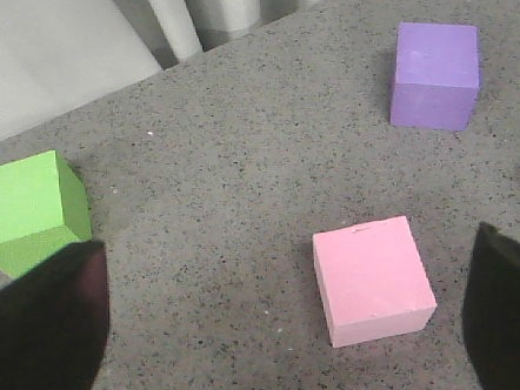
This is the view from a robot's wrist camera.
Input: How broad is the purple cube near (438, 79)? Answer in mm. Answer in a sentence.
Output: The true width of the purple cube near (438, 79) is 60 millimetres.
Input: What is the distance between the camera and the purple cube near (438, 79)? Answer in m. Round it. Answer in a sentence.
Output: In this image, the depth of the purple cube near (438, 79) is roughly 0.42 metres.
